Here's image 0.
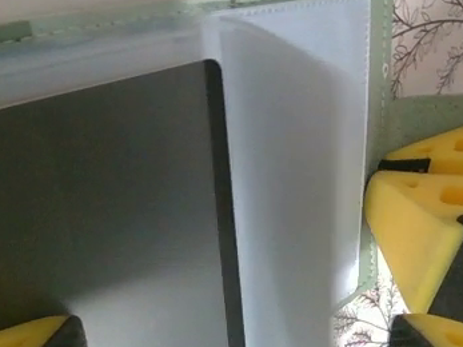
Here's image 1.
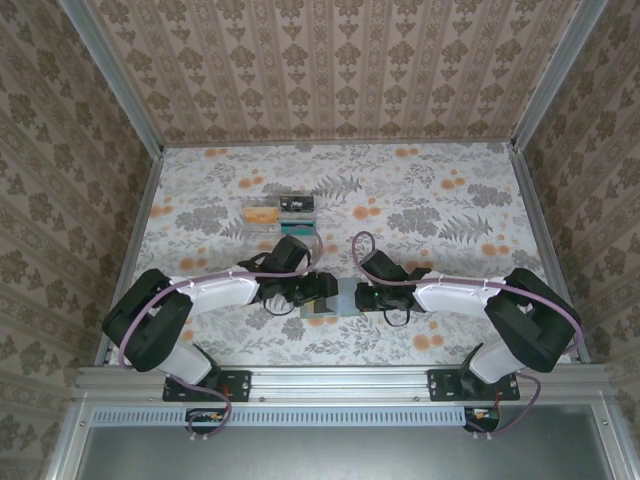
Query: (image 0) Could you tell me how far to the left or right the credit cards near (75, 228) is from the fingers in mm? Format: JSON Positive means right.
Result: {"right_mm": -31}
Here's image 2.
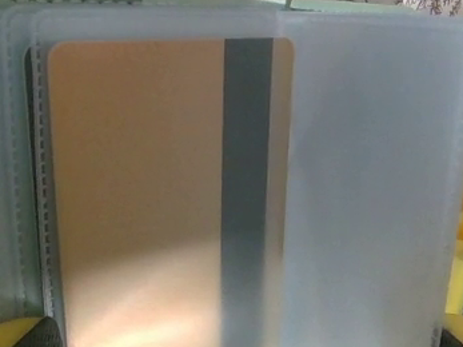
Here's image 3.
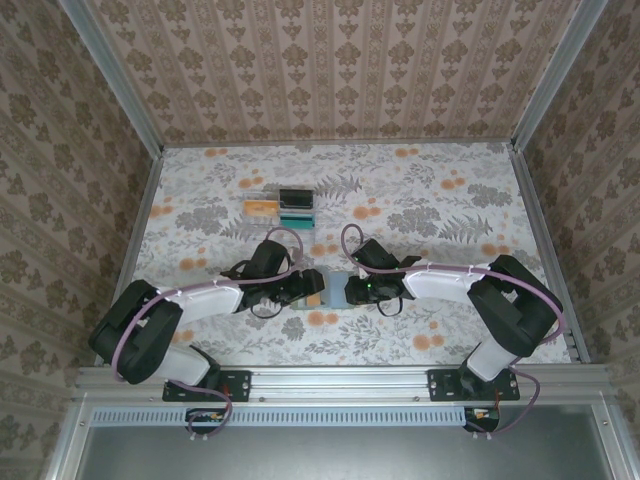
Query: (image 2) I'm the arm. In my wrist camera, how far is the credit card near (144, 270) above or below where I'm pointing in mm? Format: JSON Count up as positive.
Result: {"up_mm": 5}
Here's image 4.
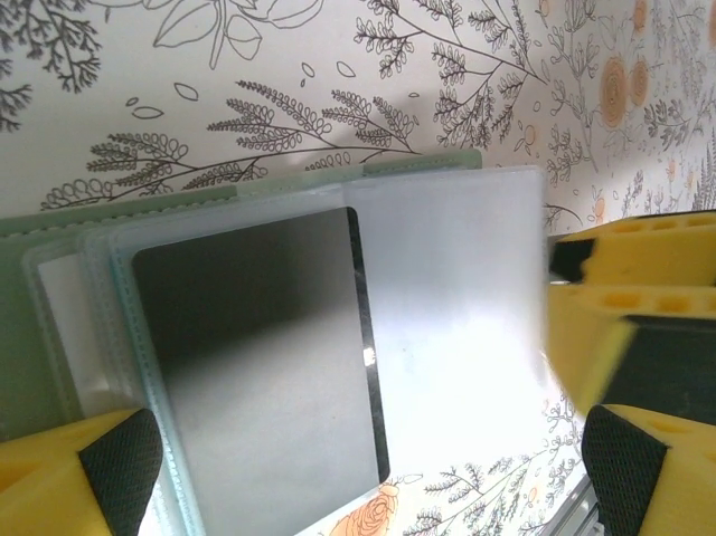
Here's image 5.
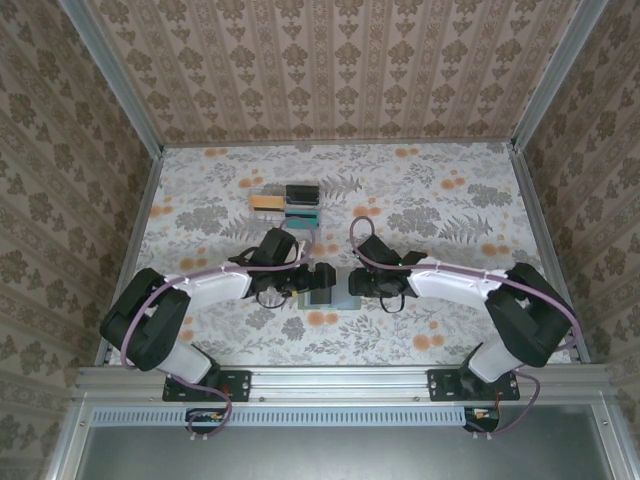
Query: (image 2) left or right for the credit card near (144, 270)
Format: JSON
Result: {"answer": "left"}
